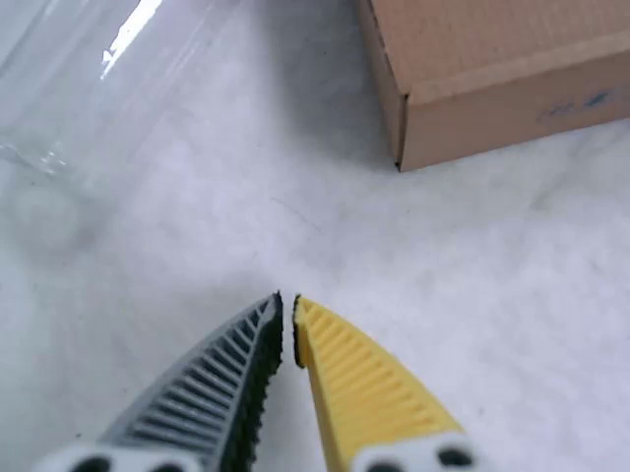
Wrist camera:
The camera is separated from the surface at (114,366) by 13.9 centimetres.
Looking at the surface at (547,337) and the surface at (38,22), what sits nearer the lens is the surface at (547,337).
The surface at (199,249) sits 13.7 centimetres from the camera.
In the real scene, the surface at (547,337) and the surface at (231,102) are separated by 11.4 centimetres, point to point.
Looking through the camera, the surface at (231,102) is about 13.7 centimetres away.
The depth of the surface at (341,242) is 13.3 centimetres.
